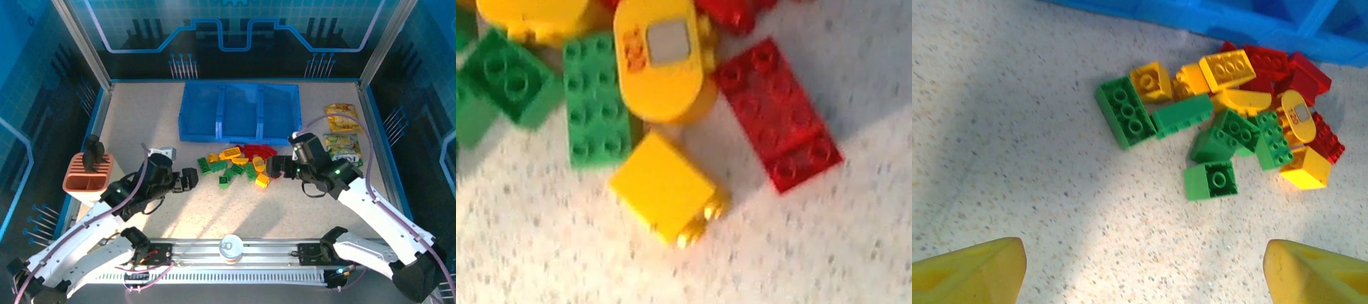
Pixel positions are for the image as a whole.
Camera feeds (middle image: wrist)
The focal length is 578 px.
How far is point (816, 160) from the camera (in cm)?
23.8
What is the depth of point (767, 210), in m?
0.261
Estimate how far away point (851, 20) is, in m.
0.265
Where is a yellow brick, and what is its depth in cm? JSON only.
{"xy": [670, 187], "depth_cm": 24.3}
